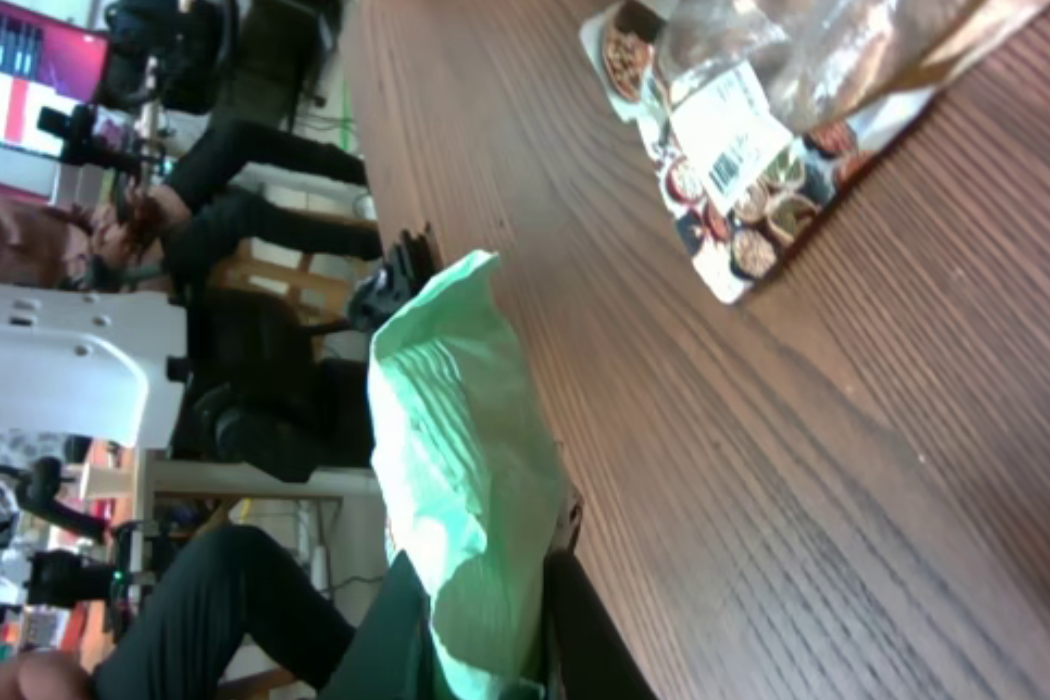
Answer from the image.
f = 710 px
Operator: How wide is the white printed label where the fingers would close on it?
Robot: 35 millimetres
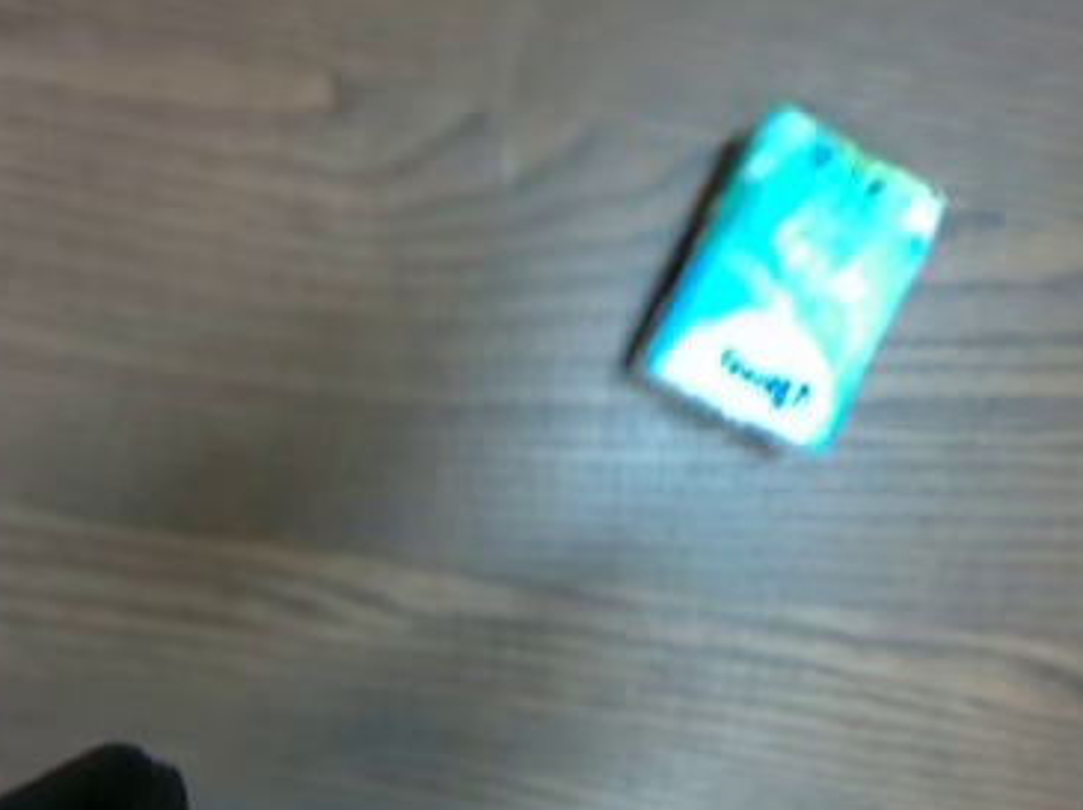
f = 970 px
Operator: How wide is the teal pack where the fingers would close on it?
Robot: 51 millimetres
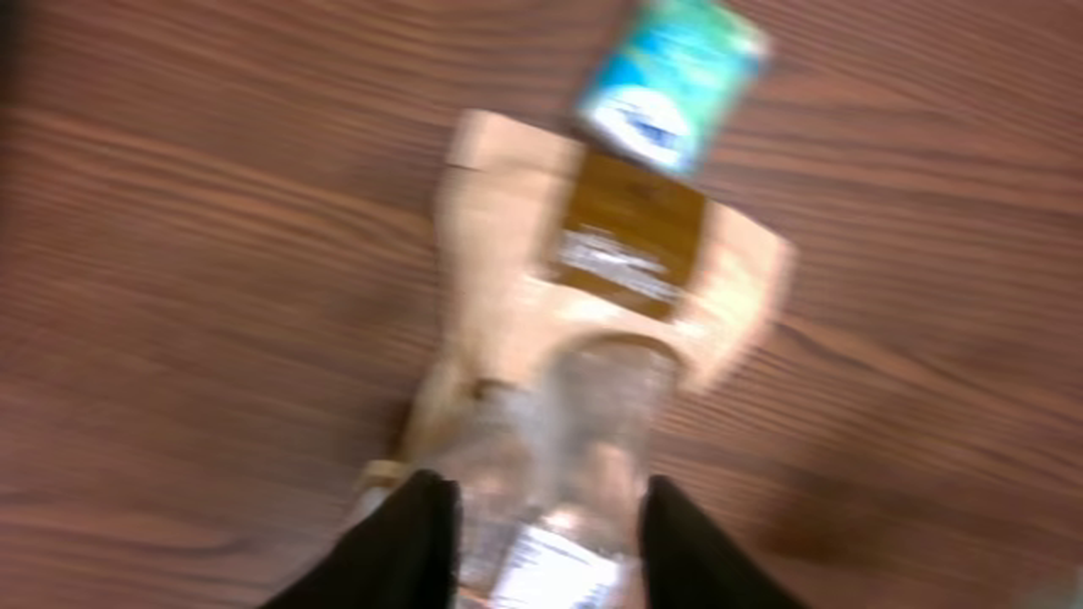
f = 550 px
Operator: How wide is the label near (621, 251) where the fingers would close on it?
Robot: 59 millimetres
